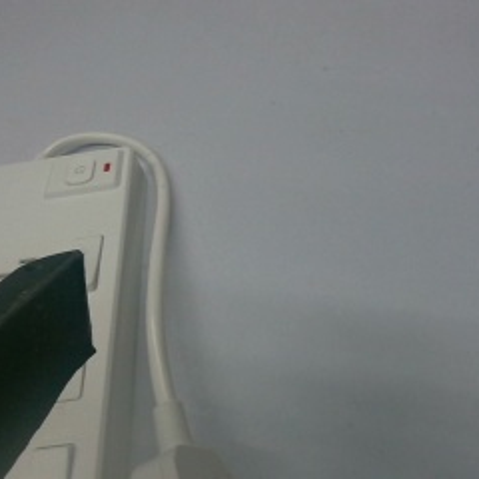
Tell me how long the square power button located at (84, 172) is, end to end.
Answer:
roughly 0.040 m
